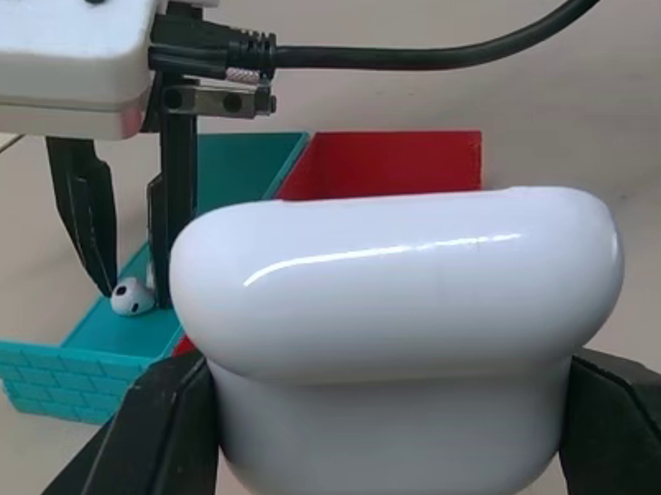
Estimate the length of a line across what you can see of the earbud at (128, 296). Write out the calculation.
Actual size ≈ 1.5 cm
Opposite edges: (112, 296), (153, 296)
Size in the image = 153 − 112 = 41 px
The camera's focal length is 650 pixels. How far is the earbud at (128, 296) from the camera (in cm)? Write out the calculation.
Distance from the camera = focal length × actual size / size in the image = 650 × 1.5 / 41 = 23.8 cm
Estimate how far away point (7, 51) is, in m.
0.135
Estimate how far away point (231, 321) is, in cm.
7.2
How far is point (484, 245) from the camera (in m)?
0.071
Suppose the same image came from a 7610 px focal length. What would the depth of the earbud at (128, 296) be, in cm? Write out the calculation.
Distance from the camera = focal length × actual size / size in the image = 7610 × 1.5 / 41 = 278.4 cm
